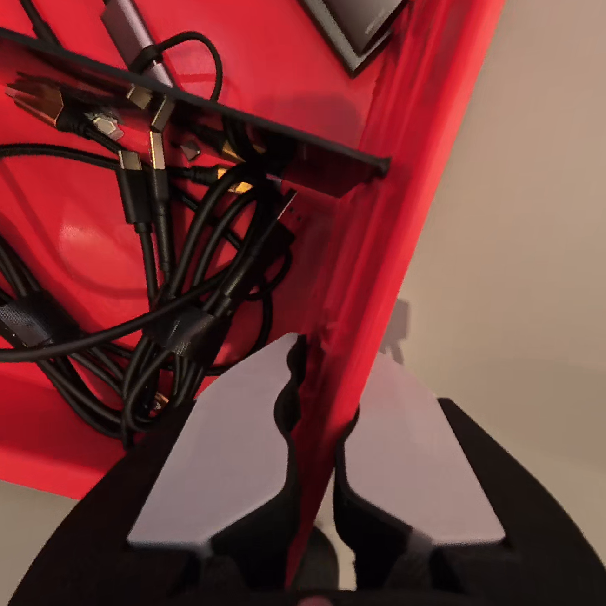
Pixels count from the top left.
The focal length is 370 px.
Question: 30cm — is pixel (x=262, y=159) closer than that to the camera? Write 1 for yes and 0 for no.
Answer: 1

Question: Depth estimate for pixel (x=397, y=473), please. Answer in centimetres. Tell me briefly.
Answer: Pixel (x=397, y=473) lies at roughly 7.1cm from the camera.

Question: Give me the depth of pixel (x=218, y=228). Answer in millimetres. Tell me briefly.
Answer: Pixel (x=218, y=228) is at a depth of 159mm.

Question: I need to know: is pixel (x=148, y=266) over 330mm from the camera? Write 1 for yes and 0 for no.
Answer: 0

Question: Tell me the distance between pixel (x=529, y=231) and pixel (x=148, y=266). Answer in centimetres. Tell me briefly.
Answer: Pixel (x=529, y=231) and pixel (x=148, y=266) are 17.4cm apart.

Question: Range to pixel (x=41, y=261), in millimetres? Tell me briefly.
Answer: The estimated depth of pixel (x=41, y=261) from the camera is 191mm.

